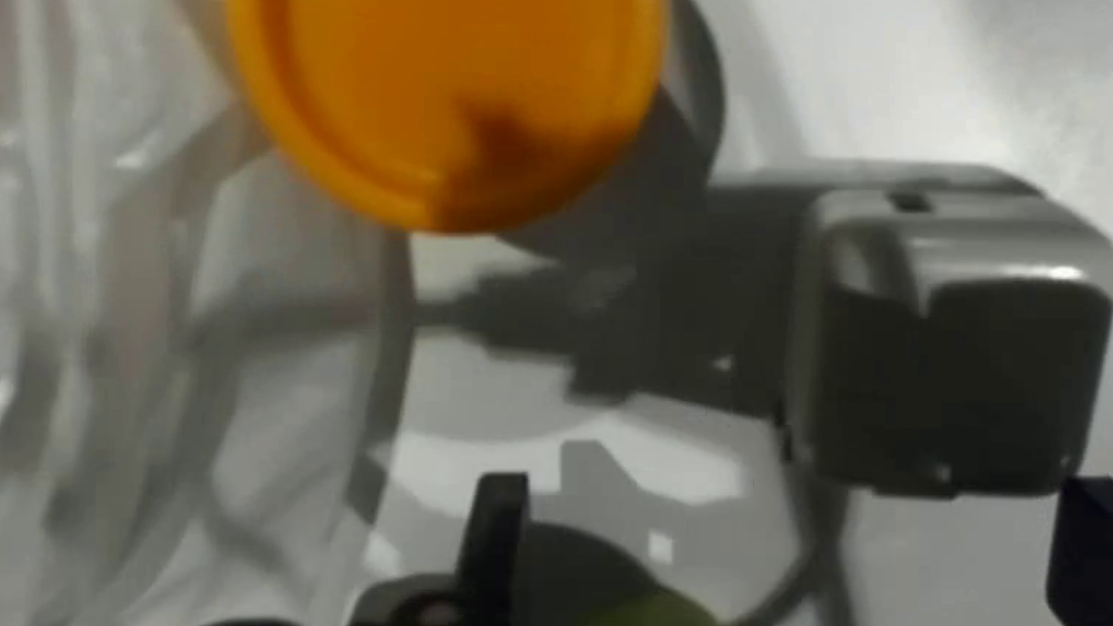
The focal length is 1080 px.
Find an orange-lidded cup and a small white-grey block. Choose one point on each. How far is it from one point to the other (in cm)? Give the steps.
Orange-lidded cup: pixel (450, 30), depth ≈ 12.4 cm
Small white-grey block: pixel (950, 338), depth ≈ 14.5 cm
Gap in the image plane ≈ 7.3 cm
Depth gap = 14.5 − 12.4 = 2.1 cm
Straight-line distance = √(gap in the image plane² + depth gap²) = √(7.3² + 2.1²) = 7.6 cm
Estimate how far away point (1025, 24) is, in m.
0.173
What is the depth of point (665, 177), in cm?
18.8
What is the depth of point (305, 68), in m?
0.127
